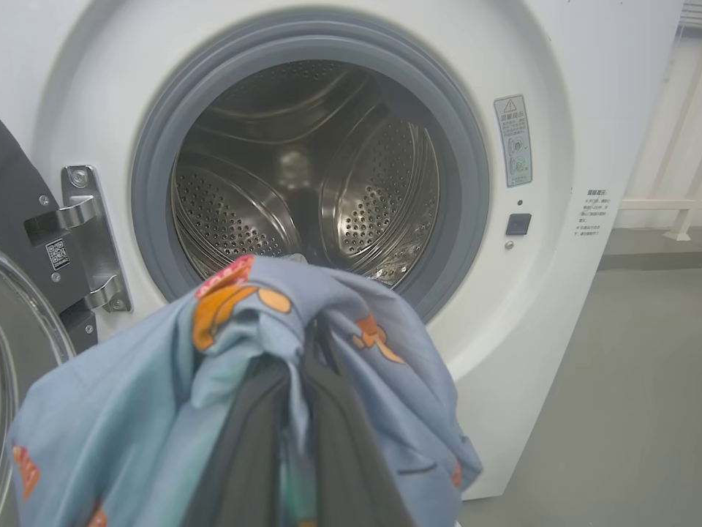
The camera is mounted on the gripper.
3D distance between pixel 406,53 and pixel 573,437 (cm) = 74.2
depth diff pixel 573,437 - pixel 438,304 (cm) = 31.0
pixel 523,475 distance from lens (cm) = 63.0
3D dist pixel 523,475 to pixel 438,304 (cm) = 43.2
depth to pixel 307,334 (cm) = 8.4
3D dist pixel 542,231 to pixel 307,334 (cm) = 35.9
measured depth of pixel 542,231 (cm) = 37.8
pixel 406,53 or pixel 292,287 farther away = pixel 406,53
